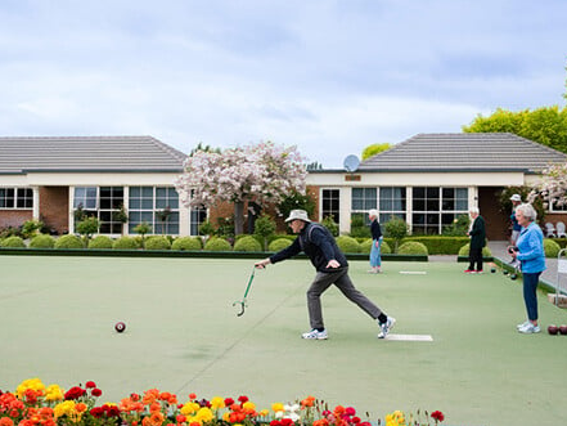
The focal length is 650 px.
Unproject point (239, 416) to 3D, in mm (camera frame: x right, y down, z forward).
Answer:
(-258, 1201, 3817)

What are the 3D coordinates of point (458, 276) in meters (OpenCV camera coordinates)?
(4.45, 1.61, 16.45)

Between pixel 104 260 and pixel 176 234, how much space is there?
33.9 ft

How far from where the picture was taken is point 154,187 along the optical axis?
3268 centimetres

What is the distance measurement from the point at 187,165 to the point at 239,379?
930 inches

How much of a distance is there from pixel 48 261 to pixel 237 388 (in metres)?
17.0

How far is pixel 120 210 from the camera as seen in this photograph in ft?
107

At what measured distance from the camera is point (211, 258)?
23266 millimetres

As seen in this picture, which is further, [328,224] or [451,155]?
[451,155]

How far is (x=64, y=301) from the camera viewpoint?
11.2 meters

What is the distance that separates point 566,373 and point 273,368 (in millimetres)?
2779

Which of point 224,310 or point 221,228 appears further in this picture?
point 221,228

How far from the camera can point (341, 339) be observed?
787 centimetres

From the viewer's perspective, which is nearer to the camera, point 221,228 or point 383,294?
point 383,294

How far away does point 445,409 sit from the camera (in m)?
4.89

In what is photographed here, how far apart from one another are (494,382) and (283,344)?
2577mm

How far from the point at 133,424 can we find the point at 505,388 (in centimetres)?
322

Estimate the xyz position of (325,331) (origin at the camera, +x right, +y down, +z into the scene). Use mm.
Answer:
(534, 1490, 8132)

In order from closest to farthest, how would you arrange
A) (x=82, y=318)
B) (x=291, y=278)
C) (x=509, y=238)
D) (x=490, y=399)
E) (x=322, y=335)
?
(x=490, y=399), (x=322, y=335), (x=82, y=318), (x=291, y=278), (x=509, y=238)

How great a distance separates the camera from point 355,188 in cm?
3157

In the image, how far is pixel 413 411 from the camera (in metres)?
4.82

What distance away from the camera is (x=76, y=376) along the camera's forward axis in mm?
5967

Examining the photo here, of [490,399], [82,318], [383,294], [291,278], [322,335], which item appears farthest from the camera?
[291,278]
